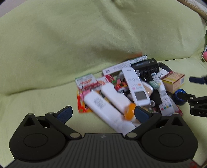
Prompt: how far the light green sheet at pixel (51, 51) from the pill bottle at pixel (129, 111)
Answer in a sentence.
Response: The direct distance between the light green sheet at pixel (51, 51) and the pill bottle at pixel (129, 111) works out to 13.5 inches.

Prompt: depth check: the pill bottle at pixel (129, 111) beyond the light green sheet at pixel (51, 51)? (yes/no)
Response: no

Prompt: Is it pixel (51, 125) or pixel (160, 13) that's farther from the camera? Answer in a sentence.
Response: Of pixel (51, 125) and pixel (160, 13), the one sitting further away is pixel (160, 13).

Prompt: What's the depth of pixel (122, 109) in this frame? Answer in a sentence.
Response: Looking through the camera, pixel (122, 109) is about 10.3 inches away.

